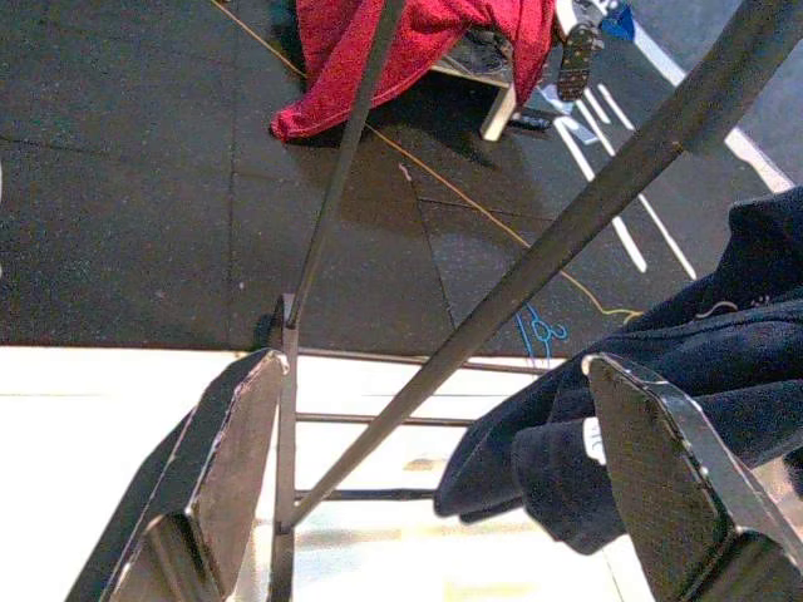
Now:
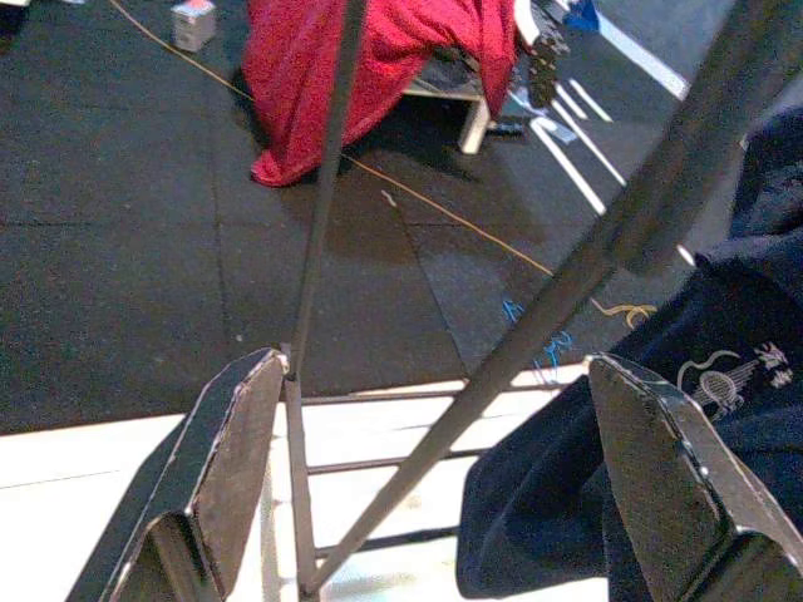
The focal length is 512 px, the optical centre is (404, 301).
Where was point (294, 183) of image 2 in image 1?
[314, 142]
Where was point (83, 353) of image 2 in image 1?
[86, 277]
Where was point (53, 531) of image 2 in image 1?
[39, 443]
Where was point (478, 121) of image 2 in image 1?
[503, 108]
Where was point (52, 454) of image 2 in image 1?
[45, 370]
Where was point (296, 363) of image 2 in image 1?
[297, 312]
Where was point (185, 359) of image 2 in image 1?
[186, 298]
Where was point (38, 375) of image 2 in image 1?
[39, 292]
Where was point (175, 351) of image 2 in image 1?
[177, 289]
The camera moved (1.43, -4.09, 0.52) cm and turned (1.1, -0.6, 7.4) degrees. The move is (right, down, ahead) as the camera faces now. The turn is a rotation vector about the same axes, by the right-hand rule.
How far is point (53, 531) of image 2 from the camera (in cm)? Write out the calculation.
In image 1: (39, 443)
Lens distortion: small
Corrected for the turn = (39, 443) rotated by (-1.1, 0.6, -7.4) degrees = (67, 498)
Disparity in y = 498 − 531 = -33 px
Pixels from centre = 498 − 301 = 197 px
Depth = (focal length × move down − pixels from centre × move ahead) / disparity = (512 × (-4.09) − 197 × 0.52) / (-33) = (-2094.08 − 102.44) / (-33) = -2196.52 / (-33) = 66.6 cm
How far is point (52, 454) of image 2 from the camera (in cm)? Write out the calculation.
In image 1: (45, 370)
Lens distortion: small
Corrected for the turn = (45, 370) rotated by (-1.1, 0.6, -7.4) degrees = (64, 425)
Disparity in y = 425 − 454 = -29 px
Pixels from centre = 425 − 301 = 124 px
Depth = (focal length × move down − pixels from centre × move ahead) / disparity = (512 × (-4.09) − 124 × 0.52) / (-29) = (-2094.08 − 64.48) / (-29) = -2158.56 / (-29) = 74.4 cm
